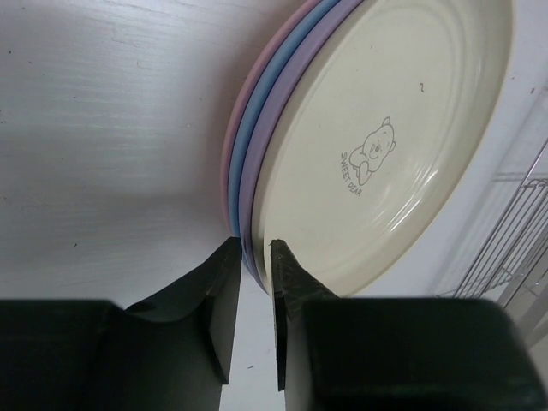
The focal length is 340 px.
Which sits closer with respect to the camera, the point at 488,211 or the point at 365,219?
the point at 365,219

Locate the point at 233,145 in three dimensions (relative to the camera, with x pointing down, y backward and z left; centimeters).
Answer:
(-2.8, -14.8, 1.5)

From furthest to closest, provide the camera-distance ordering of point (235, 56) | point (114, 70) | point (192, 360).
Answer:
point (235, 56) > point (114, 70) > point (192, 360)

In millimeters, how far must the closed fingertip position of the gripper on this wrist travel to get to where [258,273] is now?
17

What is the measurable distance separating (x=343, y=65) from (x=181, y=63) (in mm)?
72

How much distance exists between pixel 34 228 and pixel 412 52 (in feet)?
0.645

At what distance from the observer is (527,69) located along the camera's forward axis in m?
0.313

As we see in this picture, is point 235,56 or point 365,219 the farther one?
point 365,219

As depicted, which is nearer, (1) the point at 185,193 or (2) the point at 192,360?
(2) the point at 192,360

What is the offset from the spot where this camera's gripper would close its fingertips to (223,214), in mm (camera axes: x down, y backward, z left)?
(-14, -40, 19)

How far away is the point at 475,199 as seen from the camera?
0.399 m

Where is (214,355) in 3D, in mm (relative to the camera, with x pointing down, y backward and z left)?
(38, -87, 14)

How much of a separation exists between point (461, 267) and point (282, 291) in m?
0.505

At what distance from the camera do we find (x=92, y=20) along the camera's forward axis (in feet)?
0.405

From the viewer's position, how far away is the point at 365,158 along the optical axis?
0.624 ft

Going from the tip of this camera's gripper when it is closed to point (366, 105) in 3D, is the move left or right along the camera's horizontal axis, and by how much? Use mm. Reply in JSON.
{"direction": "right", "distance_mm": 55}

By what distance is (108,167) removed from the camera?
15.3cm

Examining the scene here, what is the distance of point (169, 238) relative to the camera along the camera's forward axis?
0.628 feet

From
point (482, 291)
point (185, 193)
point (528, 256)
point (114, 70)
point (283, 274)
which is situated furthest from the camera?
point (528, 256)

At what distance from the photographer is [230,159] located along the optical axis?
15.2 cm

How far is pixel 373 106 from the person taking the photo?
0.566ft

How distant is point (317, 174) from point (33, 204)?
132mm

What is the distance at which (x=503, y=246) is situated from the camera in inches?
21.99

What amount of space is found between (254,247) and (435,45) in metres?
0.136

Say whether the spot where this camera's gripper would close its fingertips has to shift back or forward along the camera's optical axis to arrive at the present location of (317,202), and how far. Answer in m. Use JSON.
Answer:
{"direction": "forward", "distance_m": 0.037}

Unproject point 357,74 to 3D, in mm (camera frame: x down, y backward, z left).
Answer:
(-62, -156, -42)

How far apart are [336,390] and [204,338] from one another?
53mm
